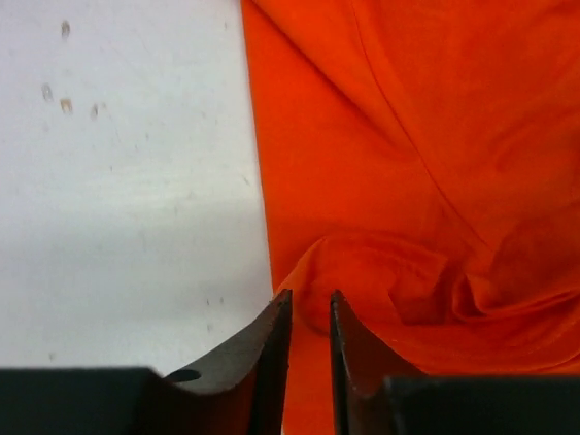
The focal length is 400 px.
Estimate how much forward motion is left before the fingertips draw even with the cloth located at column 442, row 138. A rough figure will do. 107 mm
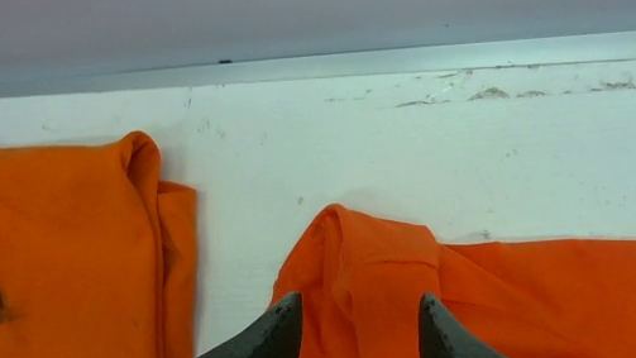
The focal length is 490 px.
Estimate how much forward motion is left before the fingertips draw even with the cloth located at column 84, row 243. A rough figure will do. 95 mm
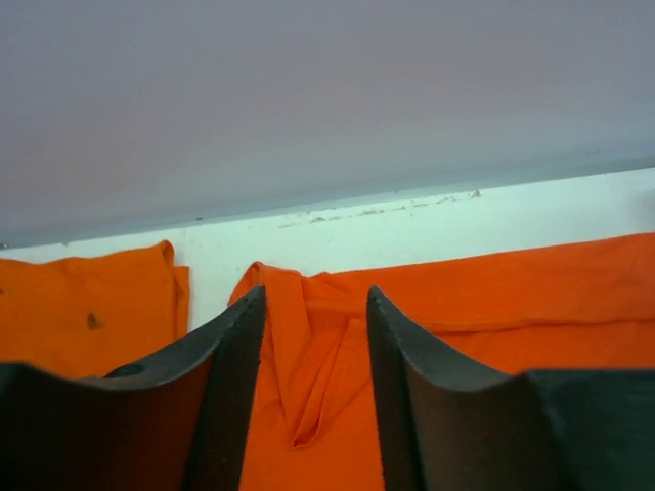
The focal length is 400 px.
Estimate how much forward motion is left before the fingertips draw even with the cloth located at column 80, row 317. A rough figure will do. 157 mm
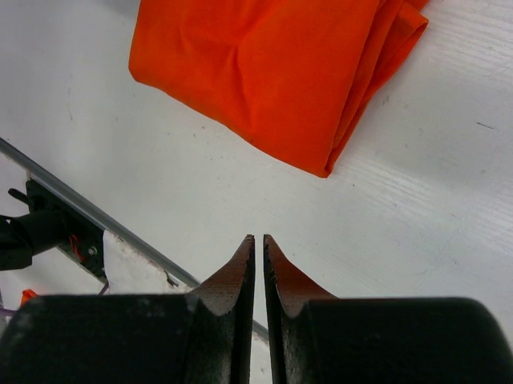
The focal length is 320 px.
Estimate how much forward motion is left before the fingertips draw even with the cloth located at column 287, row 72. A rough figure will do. 119 mm
